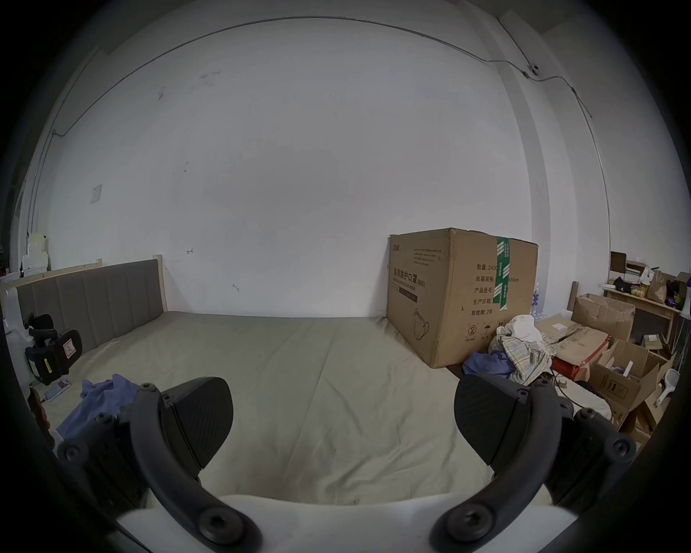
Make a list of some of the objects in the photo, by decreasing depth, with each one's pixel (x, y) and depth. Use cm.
1. large brown cardboard box: [450, 290], 61.6 cm
2. blue cloth: [497, 363], 50.2 cm

